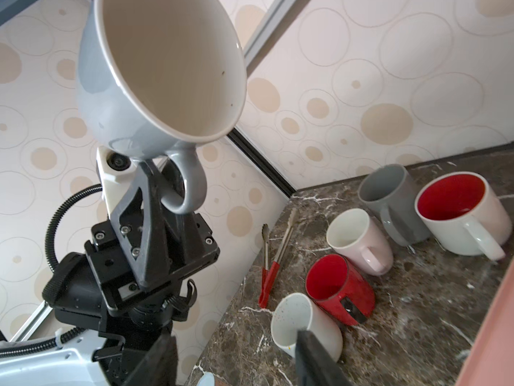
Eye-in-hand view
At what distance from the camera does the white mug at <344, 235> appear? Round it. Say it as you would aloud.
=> Eighteen inches.
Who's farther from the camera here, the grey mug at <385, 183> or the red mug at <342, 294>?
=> The grey mug.
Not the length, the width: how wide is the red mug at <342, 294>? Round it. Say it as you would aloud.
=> Three inches.
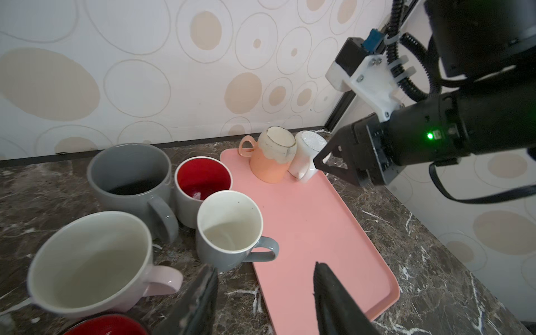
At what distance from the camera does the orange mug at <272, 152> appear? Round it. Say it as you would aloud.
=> Fifteen inches.
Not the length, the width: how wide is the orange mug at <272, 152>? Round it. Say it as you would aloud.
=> Five inches.
